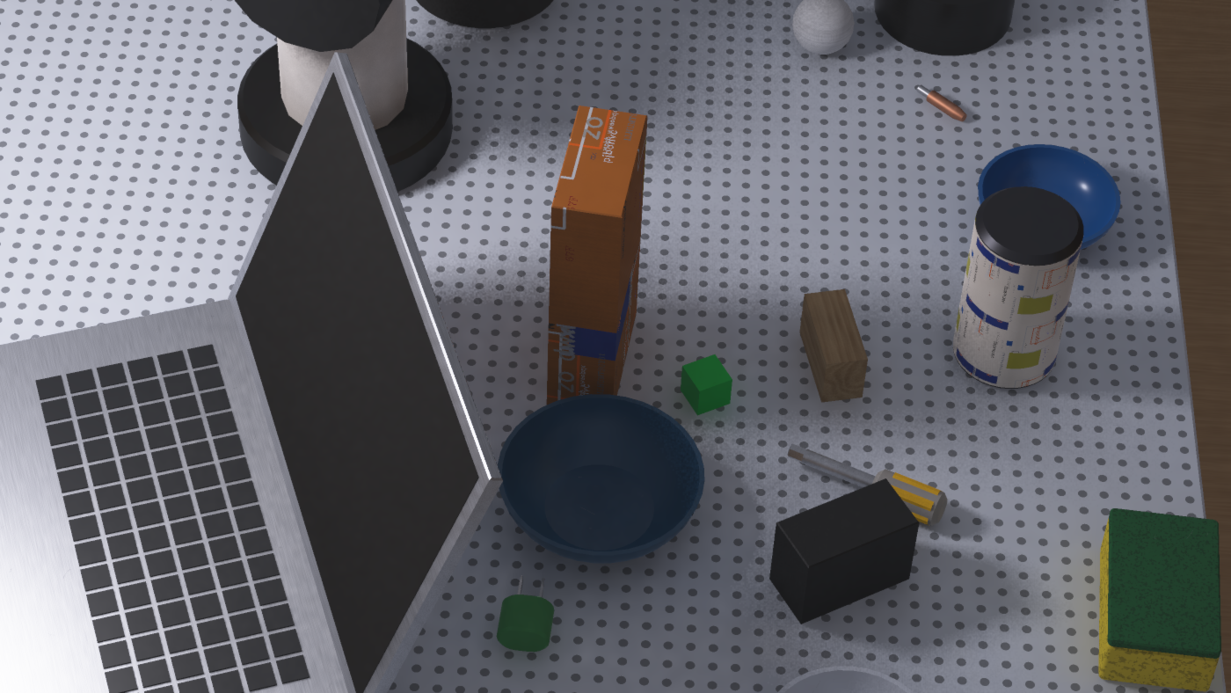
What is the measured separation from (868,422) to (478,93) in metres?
0.38

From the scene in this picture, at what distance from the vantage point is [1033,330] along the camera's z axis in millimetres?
1778

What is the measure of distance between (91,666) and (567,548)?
0.28 meters

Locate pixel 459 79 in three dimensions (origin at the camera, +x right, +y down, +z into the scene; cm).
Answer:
(-10.8, -18.4, 199.5)

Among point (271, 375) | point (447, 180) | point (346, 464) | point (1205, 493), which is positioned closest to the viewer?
point (346, 464)

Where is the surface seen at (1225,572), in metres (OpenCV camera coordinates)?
(0.561, 0.207, 2.657)

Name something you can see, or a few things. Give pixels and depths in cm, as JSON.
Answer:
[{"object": "can", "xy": [1017, 287], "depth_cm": 174.9}, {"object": "block", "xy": [833, 346], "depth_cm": 179.4}]

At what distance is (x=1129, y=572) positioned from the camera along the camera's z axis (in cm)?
168.0

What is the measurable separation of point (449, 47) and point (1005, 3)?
389 millimetres

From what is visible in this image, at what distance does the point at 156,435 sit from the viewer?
175.8 centimetres

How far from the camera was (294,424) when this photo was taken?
1730mm

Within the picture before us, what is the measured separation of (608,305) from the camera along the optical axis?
1.72 m

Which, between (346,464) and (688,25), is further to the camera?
(688,25)

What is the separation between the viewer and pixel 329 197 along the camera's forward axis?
170.4cm

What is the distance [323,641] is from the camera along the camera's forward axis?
166.2 centimetres

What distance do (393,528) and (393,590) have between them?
0.111ft

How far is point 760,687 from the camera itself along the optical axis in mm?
1665

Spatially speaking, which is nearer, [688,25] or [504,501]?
[504,501]
